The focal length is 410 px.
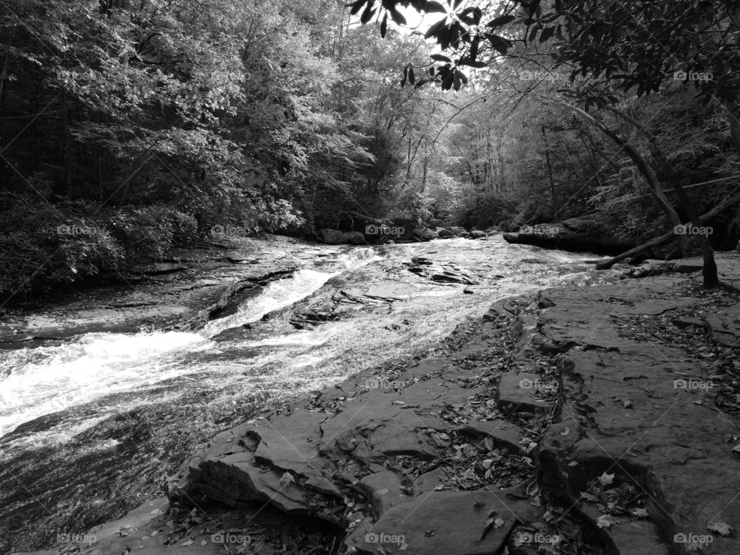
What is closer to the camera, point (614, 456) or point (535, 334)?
point (614, 456)

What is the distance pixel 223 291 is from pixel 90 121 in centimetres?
621

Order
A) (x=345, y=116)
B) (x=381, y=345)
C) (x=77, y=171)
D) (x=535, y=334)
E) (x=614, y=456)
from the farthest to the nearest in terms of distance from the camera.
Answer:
(x=345, y=116) > (x=77, y=171) > (x=381, y=345) > (x=535, y=334) > (x=614, y=456)

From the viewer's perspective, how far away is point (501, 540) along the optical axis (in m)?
2.24

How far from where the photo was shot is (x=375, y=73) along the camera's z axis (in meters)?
20.4

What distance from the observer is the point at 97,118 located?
1303 centimetres

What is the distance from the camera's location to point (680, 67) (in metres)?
3.17

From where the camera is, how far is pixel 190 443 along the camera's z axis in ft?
15.6

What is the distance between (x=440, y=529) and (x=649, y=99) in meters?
13.2

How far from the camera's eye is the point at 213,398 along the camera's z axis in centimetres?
578

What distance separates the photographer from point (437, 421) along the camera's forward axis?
3.66 metres

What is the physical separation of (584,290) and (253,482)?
20.9 ft

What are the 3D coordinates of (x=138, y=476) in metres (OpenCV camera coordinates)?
(-2.45, 2.11, 4.30)

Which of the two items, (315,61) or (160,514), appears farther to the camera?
(315,61)

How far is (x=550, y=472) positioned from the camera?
2602 mm

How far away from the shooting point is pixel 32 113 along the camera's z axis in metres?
12.5

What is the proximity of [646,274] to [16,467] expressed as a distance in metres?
11.3

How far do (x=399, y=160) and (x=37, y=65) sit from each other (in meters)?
20.4

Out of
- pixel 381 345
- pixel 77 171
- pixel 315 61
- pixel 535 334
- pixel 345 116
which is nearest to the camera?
pixel 535 334

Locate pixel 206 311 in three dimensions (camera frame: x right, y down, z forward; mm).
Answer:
(-4252, 890, 10555)

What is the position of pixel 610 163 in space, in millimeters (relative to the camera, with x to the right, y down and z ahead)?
(9803, -4627, 16547)

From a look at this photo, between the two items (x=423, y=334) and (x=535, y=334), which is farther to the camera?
(x=423, y=334)

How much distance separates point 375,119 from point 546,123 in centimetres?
1134
